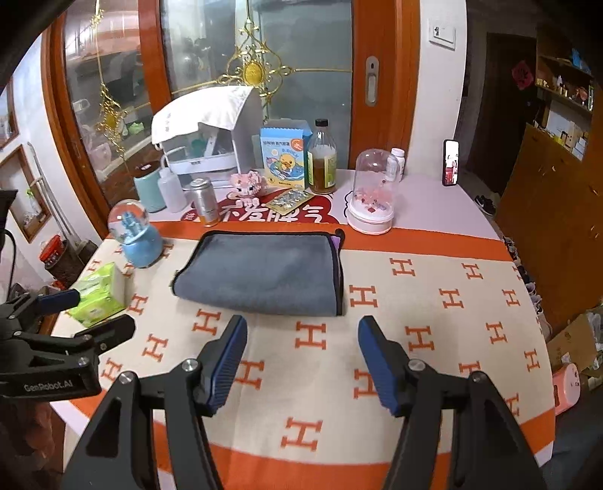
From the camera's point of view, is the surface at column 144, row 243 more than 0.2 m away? Yes
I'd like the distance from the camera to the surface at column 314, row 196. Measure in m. 0.594 m
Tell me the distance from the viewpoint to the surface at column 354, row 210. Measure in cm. 47.1 cm
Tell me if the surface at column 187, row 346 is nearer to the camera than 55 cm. Yes
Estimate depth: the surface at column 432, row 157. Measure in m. 0.631 m
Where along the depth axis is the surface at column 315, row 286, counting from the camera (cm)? 37.1 cm
